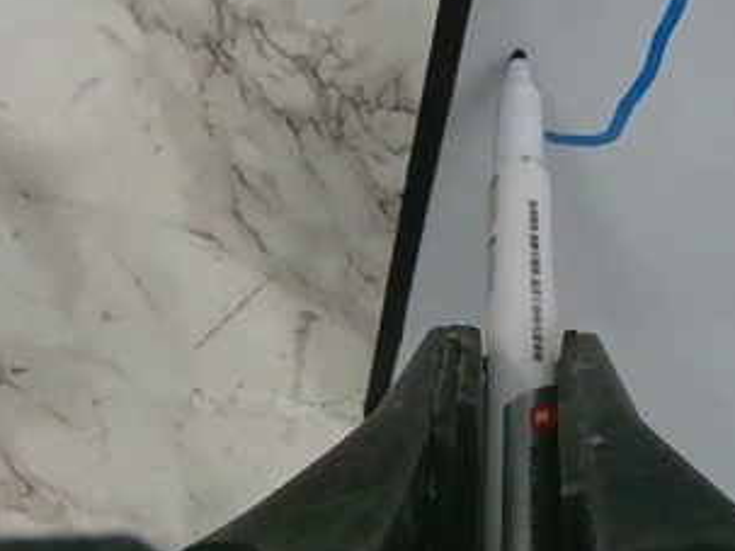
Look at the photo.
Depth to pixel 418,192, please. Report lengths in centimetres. around 22.6 cm
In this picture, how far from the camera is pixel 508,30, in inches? around 7.6 in
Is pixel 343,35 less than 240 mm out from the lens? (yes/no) no
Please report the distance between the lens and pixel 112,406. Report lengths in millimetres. around 322 mm
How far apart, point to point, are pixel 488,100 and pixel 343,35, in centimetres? around 14.5 cm
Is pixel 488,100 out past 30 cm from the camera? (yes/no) no
